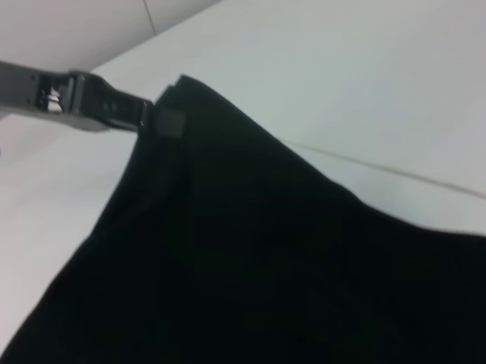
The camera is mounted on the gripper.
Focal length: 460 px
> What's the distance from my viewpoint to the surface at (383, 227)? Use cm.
33.1 cm
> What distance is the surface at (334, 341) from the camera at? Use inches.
10.7 in
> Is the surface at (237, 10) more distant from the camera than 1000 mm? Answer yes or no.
no
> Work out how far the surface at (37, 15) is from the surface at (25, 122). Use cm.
18.6 cm
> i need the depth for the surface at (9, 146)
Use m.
0.589 m
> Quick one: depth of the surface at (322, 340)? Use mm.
273 mm
